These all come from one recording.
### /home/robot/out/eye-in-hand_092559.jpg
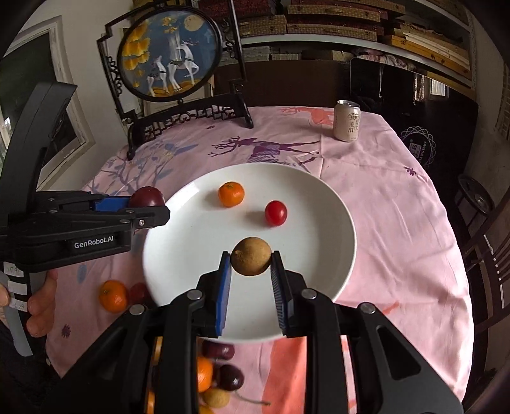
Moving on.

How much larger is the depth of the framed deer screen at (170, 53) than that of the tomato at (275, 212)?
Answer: approximately 14.1 cm
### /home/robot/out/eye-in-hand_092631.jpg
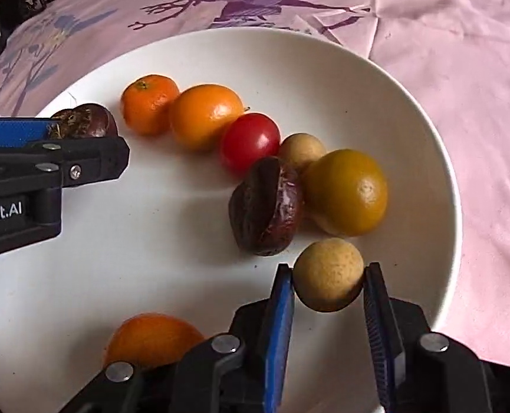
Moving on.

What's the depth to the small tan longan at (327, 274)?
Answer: approximately 11.1 cm
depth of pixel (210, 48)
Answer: approximately 22.6 cm
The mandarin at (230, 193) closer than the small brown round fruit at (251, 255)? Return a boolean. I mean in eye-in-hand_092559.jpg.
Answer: false
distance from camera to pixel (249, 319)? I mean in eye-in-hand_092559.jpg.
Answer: approximately 17.1 cm
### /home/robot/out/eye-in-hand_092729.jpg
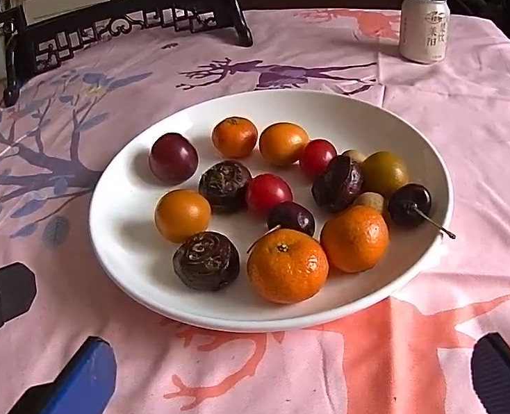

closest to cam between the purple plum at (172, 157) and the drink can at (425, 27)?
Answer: the purple plum
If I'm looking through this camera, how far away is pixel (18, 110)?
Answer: approximately 53.9 cm
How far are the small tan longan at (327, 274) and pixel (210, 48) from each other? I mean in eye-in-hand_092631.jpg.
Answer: approximately 17.9 cm
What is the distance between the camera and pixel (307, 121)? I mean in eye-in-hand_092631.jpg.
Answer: approximately 19.7 cm
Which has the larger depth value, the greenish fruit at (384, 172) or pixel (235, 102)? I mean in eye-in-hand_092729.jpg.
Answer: pixel (235, 102)
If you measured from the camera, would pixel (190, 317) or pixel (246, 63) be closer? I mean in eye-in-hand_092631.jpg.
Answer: pixel (190, 317)
